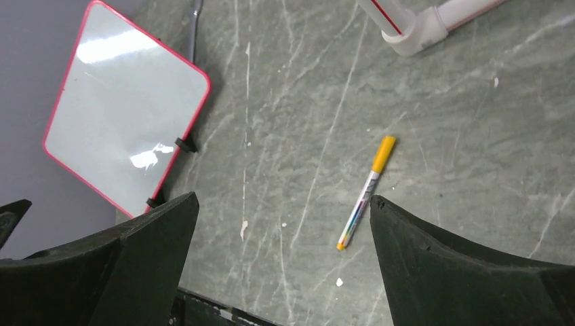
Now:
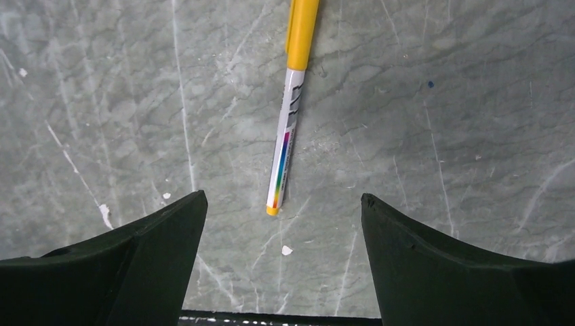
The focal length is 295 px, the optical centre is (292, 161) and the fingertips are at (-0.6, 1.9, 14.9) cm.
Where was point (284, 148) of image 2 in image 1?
[357, 209]
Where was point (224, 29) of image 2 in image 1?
[348, 147]
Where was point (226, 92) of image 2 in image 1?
[339, 175]
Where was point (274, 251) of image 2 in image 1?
[331, 280]
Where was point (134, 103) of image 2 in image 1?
[292, 170]
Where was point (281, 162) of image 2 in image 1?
[354, 217]
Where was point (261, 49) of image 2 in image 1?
[362, 160]
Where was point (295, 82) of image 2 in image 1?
[373, 177]
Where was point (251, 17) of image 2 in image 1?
[361, 145]
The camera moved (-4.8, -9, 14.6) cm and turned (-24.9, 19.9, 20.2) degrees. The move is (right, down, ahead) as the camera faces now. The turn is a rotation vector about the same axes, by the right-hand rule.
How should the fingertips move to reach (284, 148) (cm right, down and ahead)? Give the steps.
In image 1: (357, 209)
Lens distortion: small
With the camera's turn undone = (357, 209) rotated by (24.9, -19.9, -20.2) degrees = (244, 72)
Disparity in y = 72 - 148 = -76 px
Pixels from centre = 72 - 161 = -89 px
Depth = (focal length · move down - pixels from centre · move ahead) / disparity = (295 · (-9) - (-89) · 14.6) / (-76) = (-2655 - (-1299.4)) / (-76) = -1355.6 / (-76) = 17.8 cm
Right of the camera = (x - centre x) · depth / focal length = (284 - 292) · 17.8 / 295 = -0.5 cm
Down from the camera = (y - centre y) · depth / focal length = (148 - 161) · 17.8 / 295 = -0.8 cm
Offset = (right, down, depth) - fingertips = (-0.5, -0.8, 17.8) - (-0.6, 1.9, 14.9) = (0.1, -2.7, 2.9) cm
Would closing now pinch that exact spot? no
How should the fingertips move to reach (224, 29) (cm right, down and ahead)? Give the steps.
In image 1: (348, 147)
Lens distortion: small
With the camera's turn undone = (348, 147) rotated by (24.9, -19.9, -20.2) degrees = (211, 6)
Disparity in y = 6 - 29 = -23 px
Pixels from centre = 6 - 161 = -155 px
Depth = (focal length · move down - pixels from centre · move ahead) / disparity = (295 · (-9) - (-155) · 14.6) / (-23) = (-2655 - (-2263)) / (-23) = -392 / (-23) = 17.0 cm
Right of the camera = (x - centre x) · depth / focal length = (224 - 292) · 17.0 / 295 = -3.9 cm
Down from the camera = (y - centre y) · depth / focal length = (29 - 161) · 17.0 / 295 = -7.6 cm
Offset = (right, down, depth) - fingertips = (-3.9, -7.6, 17.0) - (-0.6, 1.9, 14.9) = (-3.3, -9.5, 2.1) cm
Would closing now pinch that exact spot? no
